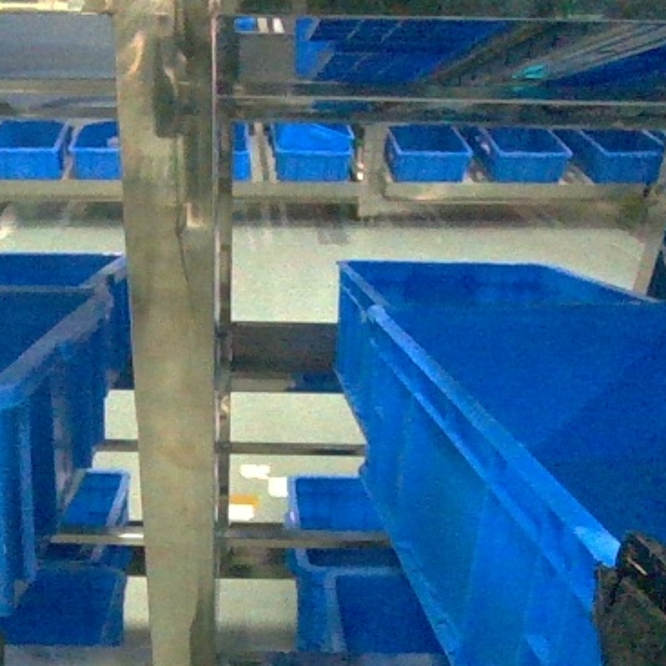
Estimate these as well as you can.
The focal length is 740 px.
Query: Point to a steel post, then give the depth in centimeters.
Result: (x=178, y=411), 34.6 cm
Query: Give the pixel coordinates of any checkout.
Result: No checkout in view, so I can't say.
